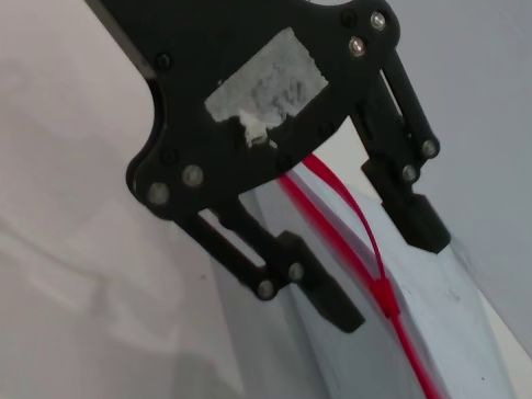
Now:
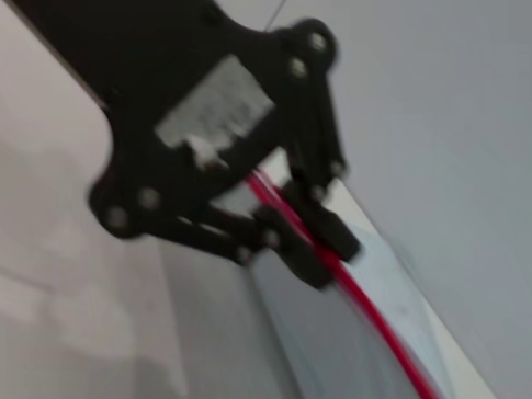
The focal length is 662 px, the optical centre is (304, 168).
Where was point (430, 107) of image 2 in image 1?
[482, 89]
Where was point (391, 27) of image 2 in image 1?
[441, 8]
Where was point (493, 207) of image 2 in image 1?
out of view
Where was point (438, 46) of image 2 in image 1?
[491, 26]
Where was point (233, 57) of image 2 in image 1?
moved
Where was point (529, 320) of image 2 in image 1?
out of view
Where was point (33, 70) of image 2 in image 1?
[88, 50]
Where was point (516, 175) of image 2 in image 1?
out of view
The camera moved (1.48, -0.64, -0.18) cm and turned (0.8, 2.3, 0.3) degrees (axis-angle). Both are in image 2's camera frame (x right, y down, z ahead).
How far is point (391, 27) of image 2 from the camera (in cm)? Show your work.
Same point in image 1: (441, 8)
Lens distortion: small
Corrected for the turn = (441, 8) rotated by (-0.8, -2.3, -0.3) degrees = (412, 18)
Shift in x = 412 - 391 = 21 px
Pixels from centre = 412 - 304 = 108 px
Depth = (focal length × move right - pixels from centre × move ahead) / shift = (662 × 1.48 - 108 × (-0.18)) / 21 = (979.76 - (-19.44)) / 21 = 999.2 / 21 = 47.6 cm
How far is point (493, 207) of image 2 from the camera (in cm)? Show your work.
Same point in image 1: out of view, so can't triangulate
Estimated depth ≈ 42.6 cm
